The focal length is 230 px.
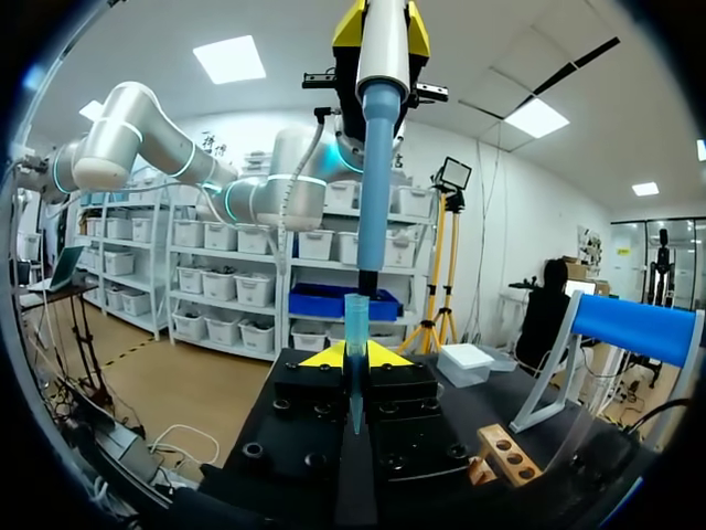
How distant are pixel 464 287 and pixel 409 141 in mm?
1753

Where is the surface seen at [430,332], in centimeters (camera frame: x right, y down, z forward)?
(59.0, 60.3, 174.0)

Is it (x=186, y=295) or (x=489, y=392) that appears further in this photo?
(x=186, y=295)

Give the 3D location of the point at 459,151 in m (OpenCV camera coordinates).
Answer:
(1.222, -1.267, 2.393)

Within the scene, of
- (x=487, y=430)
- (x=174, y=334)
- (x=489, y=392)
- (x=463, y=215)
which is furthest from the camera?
(x=463, y=215)

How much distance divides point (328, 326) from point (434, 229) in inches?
48.34

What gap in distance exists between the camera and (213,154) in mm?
2120

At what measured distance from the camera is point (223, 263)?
2.104 m

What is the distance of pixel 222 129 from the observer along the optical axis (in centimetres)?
211.7

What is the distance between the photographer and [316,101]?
6.773 feet

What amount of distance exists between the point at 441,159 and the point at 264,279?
2230mm

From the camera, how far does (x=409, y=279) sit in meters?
2.354

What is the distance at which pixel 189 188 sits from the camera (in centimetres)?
163.1

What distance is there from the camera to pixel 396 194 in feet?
6.085

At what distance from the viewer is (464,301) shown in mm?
2435

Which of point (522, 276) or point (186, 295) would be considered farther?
point (522, 276)

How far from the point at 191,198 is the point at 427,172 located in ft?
7.849

